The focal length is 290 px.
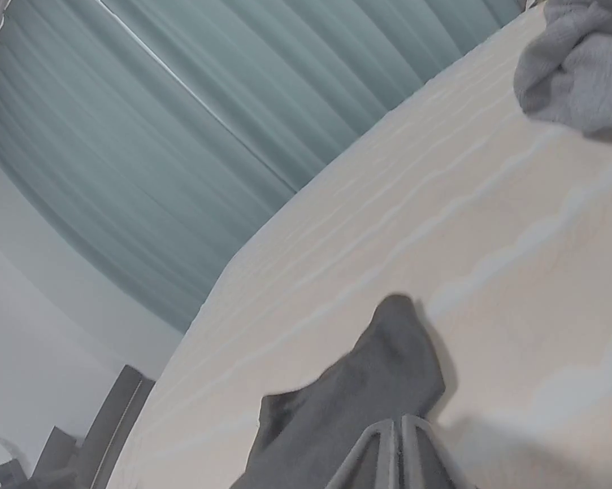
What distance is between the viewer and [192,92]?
1348 millimetres

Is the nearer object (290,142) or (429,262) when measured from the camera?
(429,262)

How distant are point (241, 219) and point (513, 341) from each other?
1659 mm

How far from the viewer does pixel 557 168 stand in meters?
0.13

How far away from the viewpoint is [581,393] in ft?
0.18

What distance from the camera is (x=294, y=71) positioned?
47.49 inches

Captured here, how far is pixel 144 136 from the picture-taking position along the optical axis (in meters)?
1.52

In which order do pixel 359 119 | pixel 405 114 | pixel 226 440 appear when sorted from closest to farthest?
1. pixel 226 440
2. pixel 405 114
3. pixel 359 119

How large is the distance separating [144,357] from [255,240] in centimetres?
168.7

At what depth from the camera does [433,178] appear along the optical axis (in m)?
0.25

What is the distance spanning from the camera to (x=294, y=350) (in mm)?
235

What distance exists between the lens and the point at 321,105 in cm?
125.6

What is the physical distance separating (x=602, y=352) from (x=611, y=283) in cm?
2.8

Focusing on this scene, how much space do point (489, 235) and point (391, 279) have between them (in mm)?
74

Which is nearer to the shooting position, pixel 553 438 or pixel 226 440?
pixel 553 438

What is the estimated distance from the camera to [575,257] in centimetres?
8.6

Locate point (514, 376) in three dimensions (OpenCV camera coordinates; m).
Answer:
(0.072, 0.047, 0.079)

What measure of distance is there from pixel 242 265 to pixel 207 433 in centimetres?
63.7

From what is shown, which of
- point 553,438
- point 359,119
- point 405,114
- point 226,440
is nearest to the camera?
point 553,438

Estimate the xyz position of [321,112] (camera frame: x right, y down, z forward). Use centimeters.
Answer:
(5.0, -58.8, 127.4)

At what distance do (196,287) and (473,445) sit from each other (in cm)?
216.8

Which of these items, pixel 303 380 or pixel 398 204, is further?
pixel 398 204

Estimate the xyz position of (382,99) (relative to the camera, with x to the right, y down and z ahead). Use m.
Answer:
(0.303, -0.634, 1.177)
